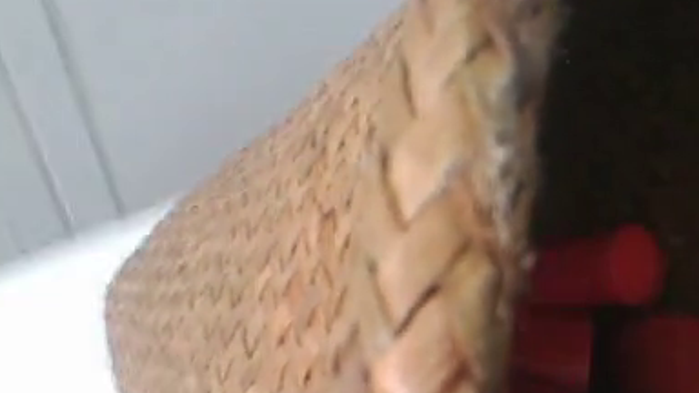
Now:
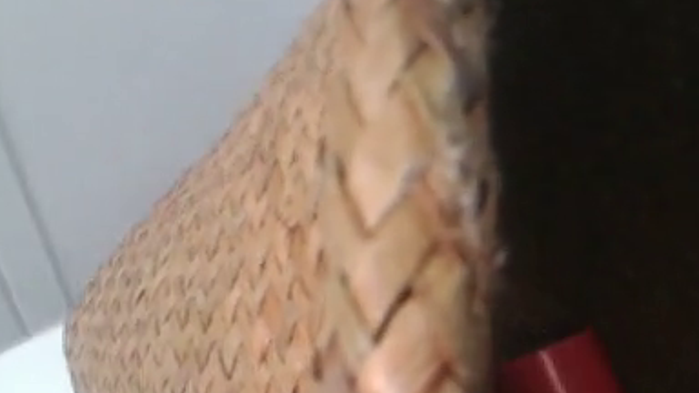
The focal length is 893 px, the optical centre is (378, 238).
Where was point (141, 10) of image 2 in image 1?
out of view
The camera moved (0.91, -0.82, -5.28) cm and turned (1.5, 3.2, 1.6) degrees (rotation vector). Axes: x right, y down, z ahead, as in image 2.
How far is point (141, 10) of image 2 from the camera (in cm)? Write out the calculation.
Same point in image 1: out of view, so can't triangulate
Estimated depth ≈ 62.7 cm
